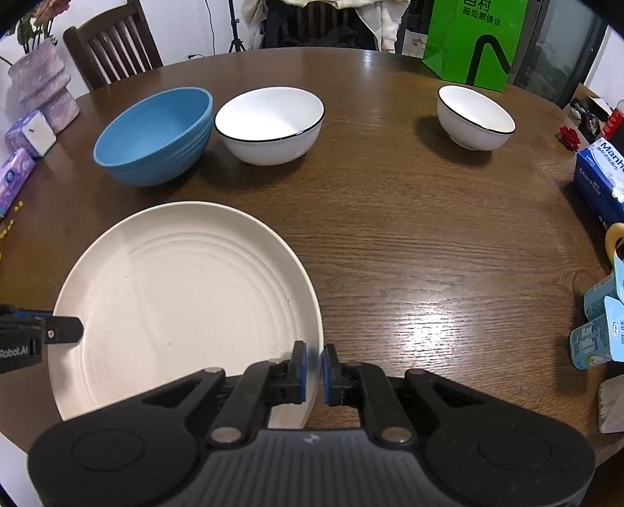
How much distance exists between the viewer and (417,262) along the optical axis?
0.828ft

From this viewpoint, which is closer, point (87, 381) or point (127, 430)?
point (127, 430)

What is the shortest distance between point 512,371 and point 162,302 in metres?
0.292

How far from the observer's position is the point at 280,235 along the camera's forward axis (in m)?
0.264

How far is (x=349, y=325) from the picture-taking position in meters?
0.228

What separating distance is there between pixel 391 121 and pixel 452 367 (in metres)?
0.322

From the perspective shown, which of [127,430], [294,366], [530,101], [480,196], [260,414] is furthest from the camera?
[530,101]

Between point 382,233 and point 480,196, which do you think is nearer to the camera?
point 382,233

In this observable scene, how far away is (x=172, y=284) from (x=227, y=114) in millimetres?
207

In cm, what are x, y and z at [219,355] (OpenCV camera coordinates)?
(-5.9, 4.6, 17.2)

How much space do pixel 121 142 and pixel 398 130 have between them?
36.1 cm

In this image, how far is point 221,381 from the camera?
0.286ft

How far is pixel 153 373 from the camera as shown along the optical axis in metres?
0.167

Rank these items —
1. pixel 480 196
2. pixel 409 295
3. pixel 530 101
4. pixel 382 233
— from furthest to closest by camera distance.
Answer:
1. pixel 530 101
2. pixel 480 196
3. pixel 382 233
4. pixel 409 295

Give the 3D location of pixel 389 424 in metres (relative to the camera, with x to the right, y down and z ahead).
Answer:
(0.018, 0.033, 0.060)

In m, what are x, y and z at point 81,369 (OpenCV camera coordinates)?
(-0.162, 0.060, 0.147)

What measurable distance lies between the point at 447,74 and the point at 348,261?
1.606 feet

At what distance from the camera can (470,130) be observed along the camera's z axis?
278 millimetres

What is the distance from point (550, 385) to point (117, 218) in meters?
0.499

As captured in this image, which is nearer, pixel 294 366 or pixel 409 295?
pixel 294 366

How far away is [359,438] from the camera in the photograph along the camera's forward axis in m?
0.056

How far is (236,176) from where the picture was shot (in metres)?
0.298

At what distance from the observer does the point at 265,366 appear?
0.099 meters
